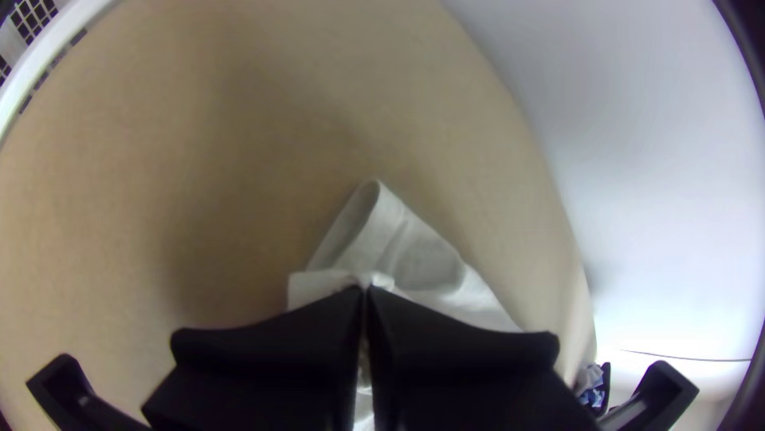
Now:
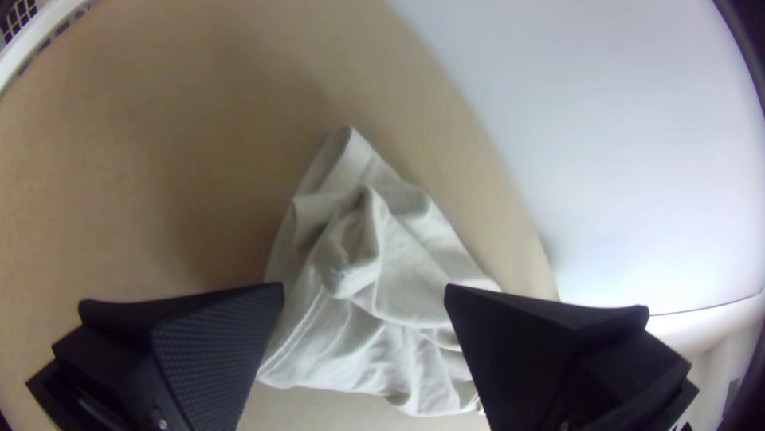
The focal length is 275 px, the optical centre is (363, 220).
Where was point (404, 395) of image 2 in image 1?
out of view
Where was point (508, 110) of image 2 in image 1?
[571, 133]
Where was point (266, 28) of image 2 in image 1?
[286, 45]
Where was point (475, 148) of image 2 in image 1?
[531, 182]
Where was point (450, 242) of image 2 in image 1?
[485, 304]
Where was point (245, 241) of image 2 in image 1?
[253, 310]
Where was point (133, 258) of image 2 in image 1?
[140, 320]
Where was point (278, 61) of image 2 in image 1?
[299, 90]
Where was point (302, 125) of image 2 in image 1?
[325, 175]
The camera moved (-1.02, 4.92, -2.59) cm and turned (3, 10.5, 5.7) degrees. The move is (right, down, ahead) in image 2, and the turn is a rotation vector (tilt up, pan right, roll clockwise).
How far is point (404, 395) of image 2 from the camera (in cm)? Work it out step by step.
In image 1: out of view, so can't triangulate
Depth by eye ≈ 18.2 cm
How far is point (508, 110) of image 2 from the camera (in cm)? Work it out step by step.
In image 1: (571, 133)
Lens distortion: too large to triangulate
Depth by eye ≈ 42.2 cm
